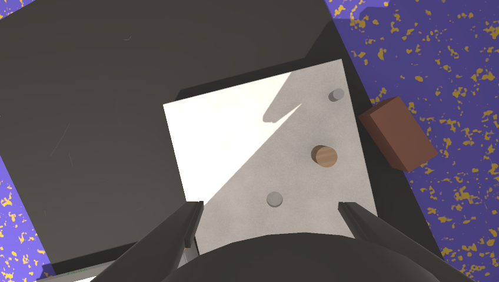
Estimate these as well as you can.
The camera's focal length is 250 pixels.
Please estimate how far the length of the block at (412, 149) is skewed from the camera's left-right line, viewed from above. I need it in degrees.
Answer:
56
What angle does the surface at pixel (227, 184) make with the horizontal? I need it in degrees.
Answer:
0
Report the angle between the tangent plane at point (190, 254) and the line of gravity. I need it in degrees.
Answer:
0
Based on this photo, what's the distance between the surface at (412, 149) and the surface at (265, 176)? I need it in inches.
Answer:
4
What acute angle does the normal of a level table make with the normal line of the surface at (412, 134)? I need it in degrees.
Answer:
0
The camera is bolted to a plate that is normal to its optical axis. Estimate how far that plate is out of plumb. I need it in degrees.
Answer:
85
